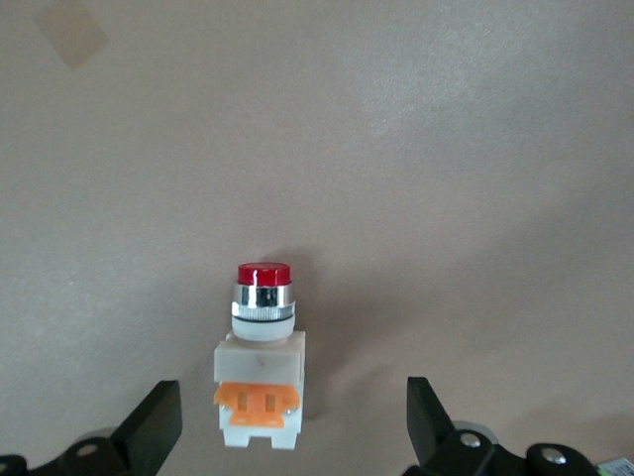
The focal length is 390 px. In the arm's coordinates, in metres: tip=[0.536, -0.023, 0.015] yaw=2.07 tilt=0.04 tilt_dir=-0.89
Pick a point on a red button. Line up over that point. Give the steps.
Red button: at (262, 347)
Spot straight below the gripper: (296, 387)
Offset right in the image ≈ -0.015 m
Offset up in the image ≈ 0.017 m
Image right, in the arm's axes = (cos(yaw), sin(yaw)) = (cos(2.07), sin(2.07)) = (-0.479, 0.878)
Image up, in the arm's axes = (-sin(yaw), cos(yaw)) = (-0.878, -0.479)
Move = offset right × image right + offset up × image up = -0.015 × (-0.479, 0.878) + 0.017 × (-0.878, -0.479) = (-0.008, -0.021) m
Goal = tip + move = (0.536, -0.023) + (-0.008, -0.021) = (0.528, -0.044) m
Length of the move = √((-0.008)² + (-0.021)²) = 0.022 m
Already lined up (within 0.02 m)? 0.022 ≥ 0.02, so no
